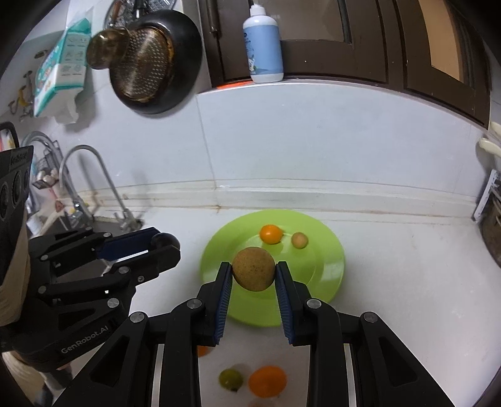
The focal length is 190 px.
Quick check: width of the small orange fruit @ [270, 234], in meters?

0.037 meters

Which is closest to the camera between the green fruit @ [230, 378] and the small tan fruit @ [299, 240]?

the green fruit

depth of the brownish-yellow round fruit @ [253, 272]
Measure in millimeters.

111 millimeters

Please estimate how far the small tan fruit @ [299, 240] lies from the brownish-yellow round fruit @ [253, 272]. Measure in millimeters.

201 millimeters

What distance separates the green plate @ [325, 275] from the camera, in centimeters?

24.9 centimeters

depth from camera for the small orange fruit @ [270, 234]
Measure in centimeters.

30.9 centimeters

